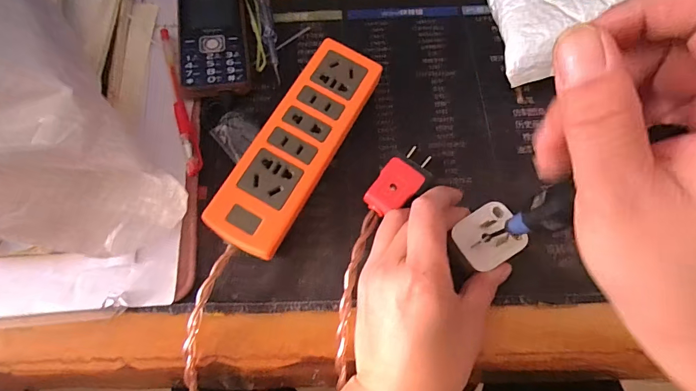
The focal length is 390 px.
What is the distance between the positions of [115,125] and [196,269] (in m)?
0.118

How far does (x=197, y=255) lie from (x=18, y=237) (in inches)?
4.35

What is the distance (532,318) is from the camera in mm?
273

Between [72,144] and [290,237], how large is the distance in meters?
0.154

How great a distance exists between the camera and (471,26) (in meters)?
0.356

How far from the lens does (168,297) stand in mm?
265

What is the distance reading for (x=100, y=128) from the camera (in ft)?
0.819

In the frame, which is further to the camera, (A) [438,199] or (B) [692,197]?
(A) [438,199]

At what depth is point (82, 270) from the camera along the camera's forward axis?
0.269 m

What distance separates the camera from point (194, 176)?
29.9cm

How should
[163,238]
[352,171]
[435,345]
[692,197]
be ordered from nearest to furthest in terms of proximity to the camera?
[692,197]
[435,345]
[163,238]
[352,171]

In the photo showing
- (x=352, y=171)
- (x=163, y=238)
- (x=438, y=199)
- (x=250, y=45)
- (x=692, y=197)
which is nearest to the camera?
(x=692, y=197)

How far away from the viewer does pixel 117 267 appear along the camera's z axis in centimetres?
26.8

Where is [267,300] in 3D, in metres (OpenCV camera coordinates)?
(-0.057, 0.074, 0.273)

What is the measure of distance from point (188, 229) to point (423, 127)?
202 mm

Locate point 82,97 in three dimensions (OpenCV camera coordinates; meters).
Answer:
(-0.176, -0.065, 0.244)

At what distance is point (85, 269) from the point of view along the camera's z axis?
26.9 cm

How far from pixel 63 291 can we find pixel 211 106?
17.5 centimetres

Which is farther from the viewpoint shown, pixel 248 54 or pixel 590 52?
pixel 248 54

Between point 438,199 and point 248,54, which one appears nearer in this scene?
point 438,199

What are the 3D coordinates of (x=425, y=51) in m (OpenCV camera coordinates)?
(0.070, -0.131, 0.349)

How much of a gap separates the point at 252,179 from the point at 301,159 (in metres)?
0.038

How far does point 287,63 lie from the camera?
13.51 inches
